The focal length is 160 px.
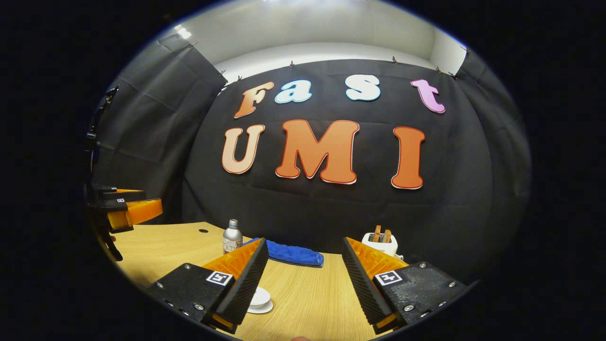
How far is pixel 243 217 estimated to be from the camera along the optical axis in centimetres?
74.4

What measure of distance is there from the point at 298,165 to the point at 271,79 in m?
0.832

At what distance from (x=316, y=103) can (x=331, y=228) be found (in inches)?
27.58

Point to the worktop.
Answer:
(312,298)

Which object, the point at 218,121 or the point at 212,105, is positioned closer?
the point at 218,121

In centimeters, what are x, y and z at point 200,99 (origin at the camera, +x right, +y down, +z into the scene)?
(-89.4, -73.4, 92.4)

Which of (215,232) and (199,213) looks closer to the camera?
(215,232)

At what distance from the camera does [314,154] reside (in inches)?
26.09

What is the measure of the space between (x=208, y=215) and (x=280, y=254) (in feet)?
1.943

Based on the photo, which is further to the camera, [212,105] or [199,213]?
[212,105]

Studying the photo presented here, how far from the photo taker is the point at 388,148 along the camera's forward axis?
0.553m

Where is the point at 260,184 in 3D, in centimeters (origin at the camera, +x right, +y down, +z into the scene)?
(-22.3, 5.9, 74.2)

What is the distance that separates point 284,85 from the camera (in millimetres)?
846

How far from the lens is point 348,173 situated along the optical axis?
0.601 metres

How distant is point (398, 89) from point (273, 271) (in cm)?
114.0

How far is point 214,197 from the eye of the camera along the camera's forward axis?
2.691ft

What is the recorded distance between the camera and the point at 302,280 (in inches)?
15.29

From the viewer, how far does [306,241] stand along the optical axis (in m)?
0.651
